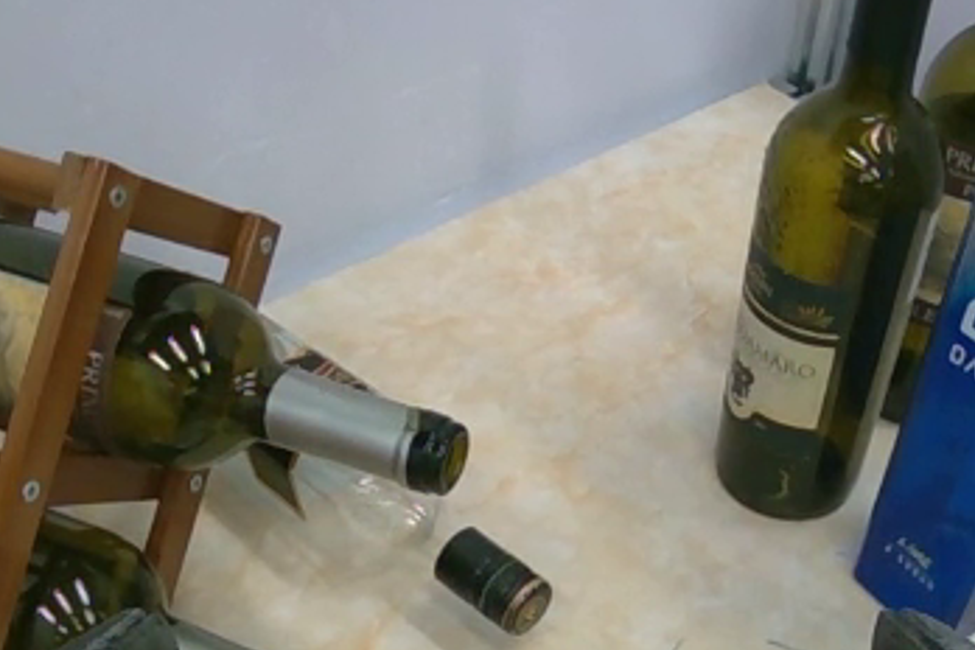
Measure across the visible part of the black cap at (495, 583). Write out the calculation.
Physical span ~ 5.4 cm
Opposite edges: (446, 544), (540, 619)
Span in pixels = sqrt((540 - 446)**2 + (619 - 544)**2) = 120 px
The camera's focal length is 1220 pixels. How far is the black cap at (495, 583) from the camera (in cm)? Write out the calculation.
Distance = focal length * physical span / span in pixels = 1220 * 5.4 / 120 = 54.9 cm
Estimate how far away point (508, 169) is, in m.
0.824
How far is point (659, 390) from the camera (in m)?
0.680
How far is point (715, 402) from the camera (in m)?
0.672
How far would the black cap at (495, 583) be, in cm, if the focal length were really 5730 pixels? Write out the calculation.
Distance = focal length * physical span / span in pixels = 5730 * 5.4 / 120 = 257.9 cm
